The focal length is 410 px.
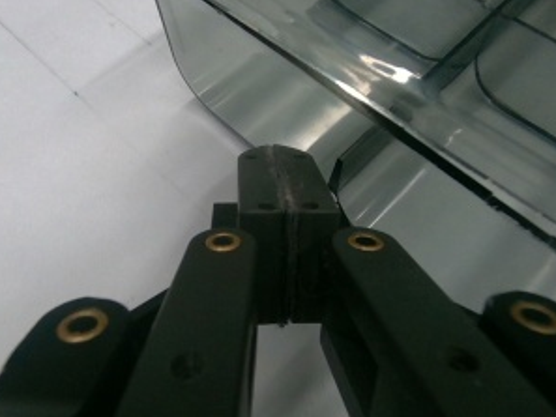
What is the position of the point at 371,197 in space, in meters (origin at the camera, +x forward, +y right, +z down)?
(0.105, 0.024, -0.003)

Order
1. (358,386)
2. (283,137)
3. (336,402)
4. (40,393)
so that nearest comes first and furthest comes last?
(40,393) < (358,386) < (336,402) < (283,137)

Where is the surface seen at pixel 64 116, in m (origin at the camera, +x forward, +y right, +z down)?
(0.123, -0.067, -0.029)

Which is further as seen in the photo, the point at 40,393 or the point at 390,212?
the point at 390,212

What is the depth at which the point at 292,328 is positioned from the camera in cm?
9.8

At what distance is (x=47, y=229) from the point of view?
0.354ft

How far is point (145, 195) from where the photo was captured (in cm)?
11.3

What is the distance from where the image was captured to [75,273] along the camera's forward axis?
10.3 cm

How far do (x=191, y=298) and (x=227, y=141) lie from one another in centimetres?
6.8

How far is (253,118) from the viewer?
11.5 cm

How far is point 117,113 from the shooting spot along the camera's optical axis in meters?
0.12

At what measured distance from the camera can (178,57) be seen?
0.436ft

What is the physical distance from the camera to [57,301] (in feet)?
0.33

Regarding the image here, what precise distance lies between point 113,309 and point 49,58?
0.369 ft

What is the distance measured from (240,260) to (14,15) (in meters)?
0.14

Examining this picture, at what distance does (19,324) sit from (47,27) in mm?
105

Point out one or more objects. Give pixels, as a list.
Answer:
- box wall (266, 96)

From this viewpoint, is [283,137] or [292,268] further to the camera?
[283,137]
